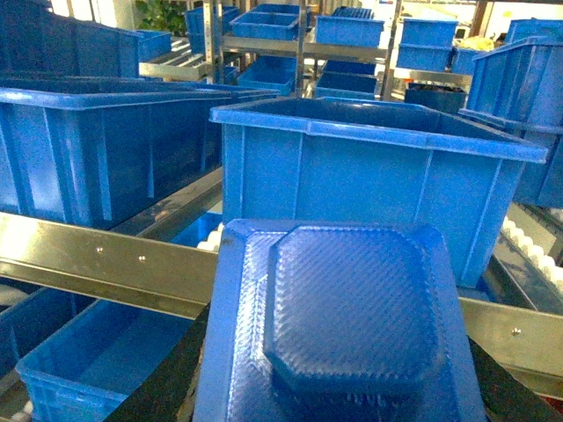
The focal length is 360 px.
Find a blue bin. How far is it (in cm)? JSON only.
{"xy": [286, 358], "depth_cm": 6.1}
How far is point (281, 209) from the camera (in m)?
0.42
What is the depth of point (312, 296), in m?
0.07
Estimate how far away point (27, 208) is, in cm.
43.8
